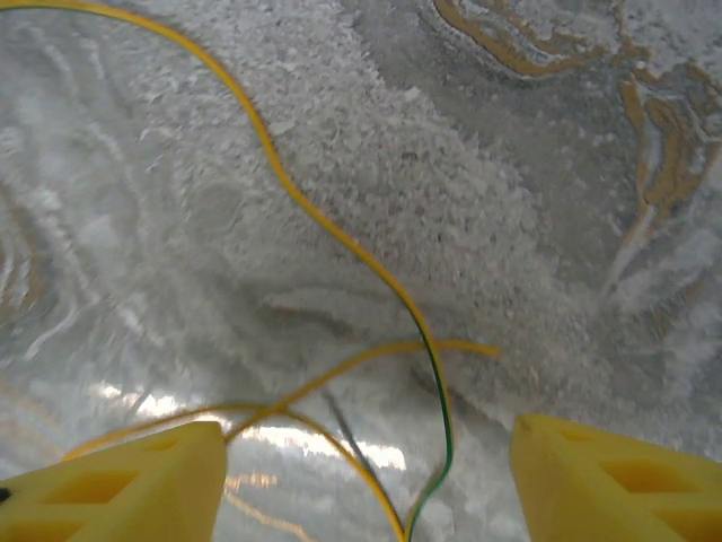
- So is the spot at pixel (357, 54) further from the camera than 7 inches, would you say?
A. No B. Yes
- A
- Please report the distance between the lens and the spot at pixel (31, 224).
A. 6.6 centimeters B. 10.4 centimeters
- B
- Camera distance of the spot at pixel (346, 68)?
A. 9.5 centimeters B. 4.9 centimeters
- A
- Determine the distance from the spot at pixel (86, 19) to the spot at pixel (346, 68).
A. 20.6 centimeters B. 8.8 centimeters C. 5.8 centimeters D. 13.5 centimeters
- C
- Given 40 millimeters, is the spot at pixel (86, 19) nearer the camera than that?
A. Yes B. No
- B
